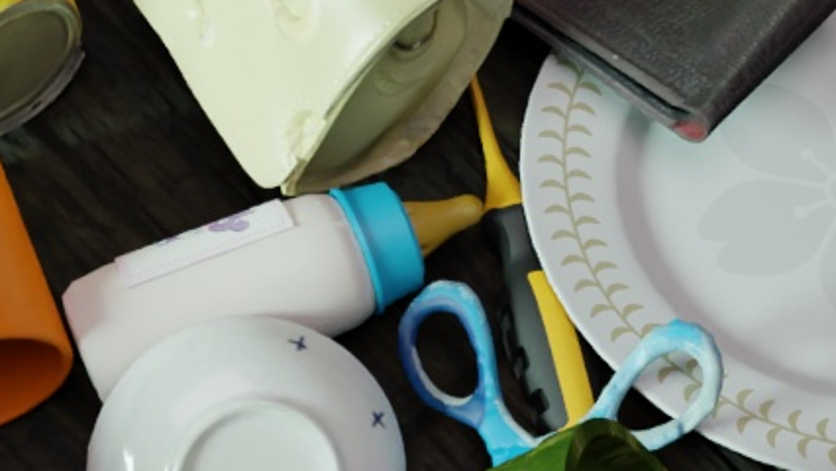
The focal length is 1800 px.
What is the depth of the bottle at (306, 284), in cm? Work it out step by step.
Edges: (68, 326), (482, 215)
Real span ~ 14.6 cm
Span in the image = sqrt((482 - 68)**2 + (326 - 215)**2) = 429 px
Distance = focal length * real span / span in the image = 1800 * 14.6 / 429 = 61.3 cm
